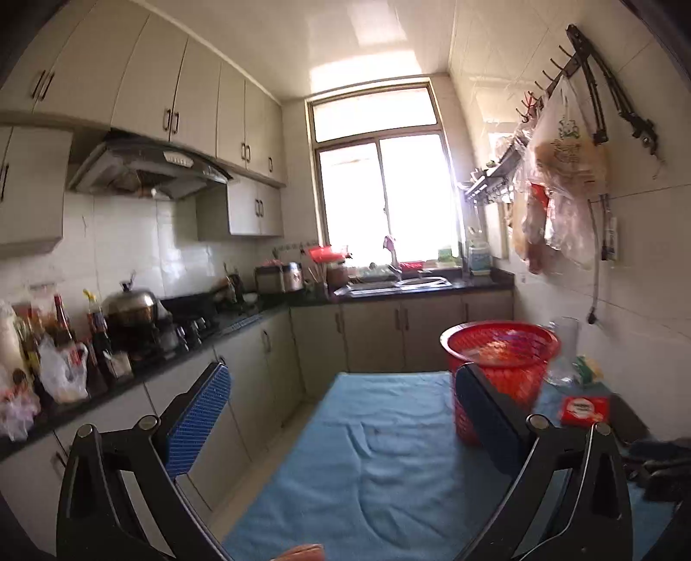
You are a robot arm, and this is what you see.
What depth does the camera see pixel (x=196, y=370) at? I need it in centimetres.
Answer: 88.7 cm
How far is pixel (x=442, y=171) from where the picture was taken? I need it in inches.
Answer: 74.9 in
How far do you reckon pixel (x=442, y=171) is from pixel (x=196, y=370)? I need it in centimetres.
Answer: 212.4 cm
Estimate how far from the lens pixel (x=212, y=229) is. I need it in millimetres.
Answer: 1553 mm
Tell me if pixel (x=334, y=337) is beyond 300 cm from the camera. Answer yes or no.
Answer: no
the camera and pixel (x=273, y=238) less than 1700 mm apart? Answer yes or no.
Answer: no
